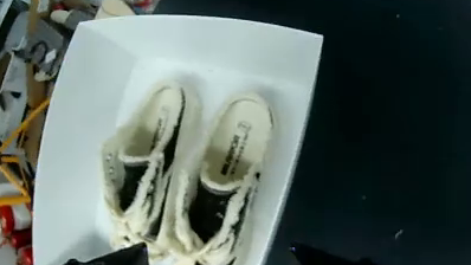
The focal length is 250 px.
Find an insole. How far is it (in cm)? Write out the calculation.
Location: (238, 143)
Opposite edges: (214, 134), (263, 149)
Apparent size = √((263 − 214)² + (149 − 134)²) = 51 px
True size ≈ 6.2 cm
Distance = focal length × true size / apparent size = 250 × 6.2 / 51 = 30.4 cm
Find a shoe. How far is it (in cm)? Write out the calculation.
Location: (214, 193)
Opposite edges: (176, 182), (252, 199)
Apparent size = √((252 − 176)² + (199 − 182)²) = 78 px
True size ≈ 8.1 cm
Distance = focal length × true size / apparent size = 250 × 8.1 / 78 = 26.0 cm
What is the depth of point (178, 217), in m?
0.260
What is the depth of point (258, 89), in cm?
32.1
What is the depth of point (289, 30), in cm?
17.6
